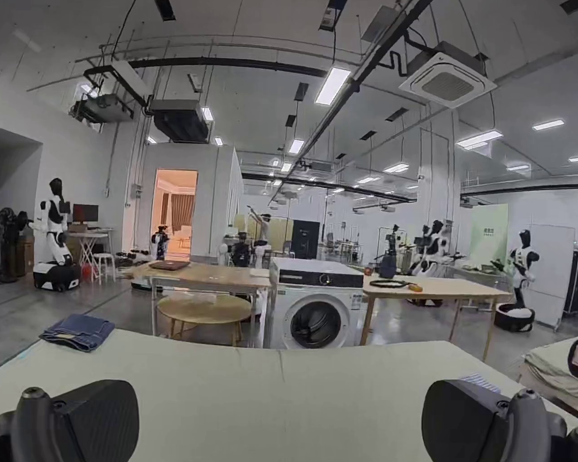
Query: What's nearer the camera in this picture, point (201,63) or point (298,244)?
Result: For point (201,63) versus point (298,244), closer to the camera is point (201,63).
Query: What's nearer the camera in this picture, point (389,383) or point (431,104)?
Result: For point (389,383) versus point (431,104), closer to the camera is point (389,383).
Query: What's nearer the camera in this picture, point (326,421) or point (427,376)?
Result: For point (326,421) versus point (427,376), closer to the camera is point (326,421).
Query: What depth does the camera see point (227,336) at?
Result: Measured from the camera, point (227,336) is 7.5 feet away.
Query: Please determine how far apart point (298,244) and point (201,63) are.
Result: Point (298,244) and point (201,63) are 20.2 feet apart.
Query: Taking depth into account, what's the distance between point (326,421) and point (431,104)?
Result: The distance from point (326,421) to point (431,104) is 27.1 feet.
